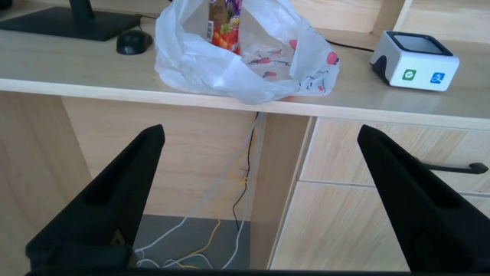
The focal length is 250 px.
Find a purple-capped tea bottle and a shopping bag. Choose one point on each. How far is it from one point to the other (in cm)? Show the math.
Purple-capped tea bottle: pixel (222, 18), depth ≈ 40.6 cm
Shopping bag: pixel (229, 62), depth ≈ 25.6 cm
Difference in the image plane ≈ 12.2 cm
Depth difference = 40.6 - 25.6 = 15.0 cm
Straight-line distance = √(difference in the image plane² + depth difference²) = √(12.2² + 15.0²) = 19.3 cm
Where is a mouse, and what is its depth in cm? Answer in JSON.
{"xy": [135, 42], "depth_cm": 45.9}
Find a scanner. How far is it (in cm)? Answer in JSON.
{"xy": [417, 62], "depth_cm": 40.1}
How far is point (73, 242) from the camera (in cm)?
6.5
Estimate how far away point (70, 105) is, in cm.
91.4
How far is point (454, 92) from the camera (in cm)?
43.6
